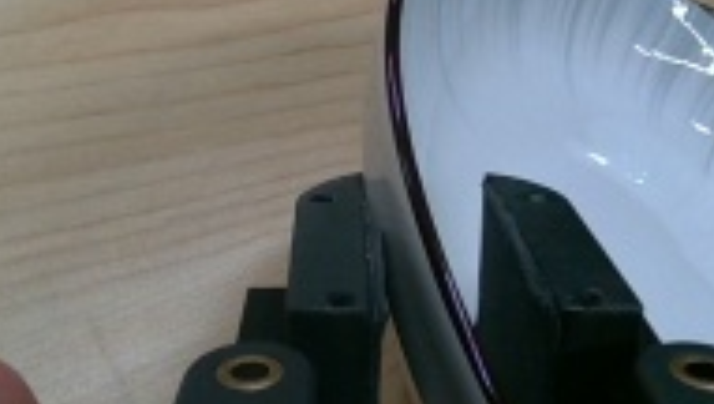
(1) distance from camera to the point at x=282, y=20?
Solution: about 21.5 cm
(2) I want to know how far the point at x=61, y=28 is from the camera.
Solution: about 18.5 cm
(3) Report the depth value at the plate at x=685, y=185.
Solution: about 20.1 cm
